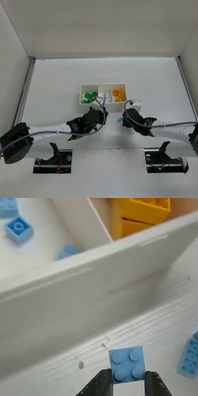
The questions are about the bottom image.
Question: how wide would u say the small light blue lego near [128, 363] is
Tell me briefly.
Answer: The small light blue lego near [128, 363]: about 16 mm.

